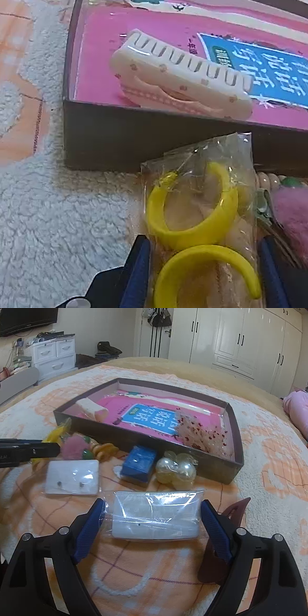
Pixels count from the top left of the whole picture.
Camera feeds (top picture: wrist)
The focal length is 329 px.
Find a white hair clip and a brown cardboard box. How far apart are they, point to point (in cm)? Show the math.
White hair clip: pixel (182, 79), depth ≈ 15.2 cm
Brown cardboard box: pixel (149, 153), depth ≈ 14.3 cm
Difference across the image ≈ 3.8 cm
Depth difference = 15.2 - 14.3 = 0.9 cm
Straight-line distance = √(difference across the image² + depth difference²) = √(3.8² + 0.9²) = 3.9 cm
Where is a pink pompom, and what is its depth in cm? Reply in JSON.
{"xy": [304, 221], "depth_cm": 12.6}
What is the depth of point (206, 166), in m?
0.121
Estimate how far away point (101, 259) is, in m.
0.115
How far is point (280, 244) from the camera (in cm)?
12.5
